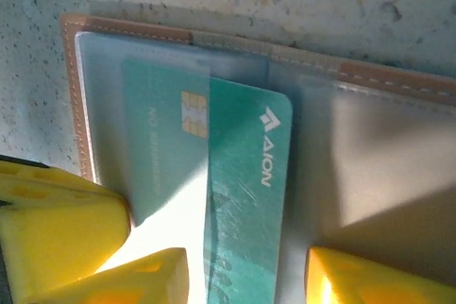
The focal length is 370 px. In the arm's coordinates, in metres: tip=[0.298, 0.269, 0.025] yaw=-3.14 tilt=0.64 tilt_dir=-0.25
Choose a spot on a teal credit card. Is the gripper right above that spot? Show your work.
Teal credit card: pixel (188, 117)
Spot straight below the gripper: (258, 255)
Offset right in the picture ~ -0.022 m
Offset up in the picture ~ 0.034 m
Picture right, in the arm's axes = (cos(yaw), sin(yaw)) = (cos(-3.14), sin(-3.14)) = (-1.000, -0.002)
Picture up, in the arm's axes = (-sin(yaw), cos(yaw)) = (0.002, -1.000)
Move = offset right * picture right + offset up * picture up = -0.022 * (-1.000, -0.002) + 0.034 * (0.002, -1.000) = (0.022, -0.034) m
Target = tip + move = (0.298, 0.269) + (0.022, -0.034) = (0.320, 0.235) m
Length of the move = sqrt(0.022**2 + (-0.034)**2) = 0.040 m
Lined up (within 0.02 m)? 0.040 >= 0.02, so no
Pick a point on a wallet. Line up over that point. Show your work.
Wallet: pixel (414, 167)
Spot straight below the gripper: (258, 255)
Offset right in the picture ~ 0.034 m
Offset up in the picture ~ 0.031 m
Picture right, in the arm's axes = (cos(yaw), sin(yaw)) = (cos(-3.14), sin(-3.14)) = (-1.000, -0.002)
Picture up, in the arm's axes = (-sin(yaw), cos(yaw)) = (0.002, -1.000)
Move = offset right * picture right + offset up * picture up = 0.034 * (-1.000, -0.002) + 0.031 * (0.002, -1.000) = (-0.034, -0.031) m
Target = tip + move = (0.298, 0.269) + (-0.034, -0.031) = (0.264, 0.238) m
Length of the move = sqrt((-0.034)**2 + (-0.031)**2) = 0.046 m
Lined up to begin with (within 0.02 m)? 0.046 >= 0.02, so no
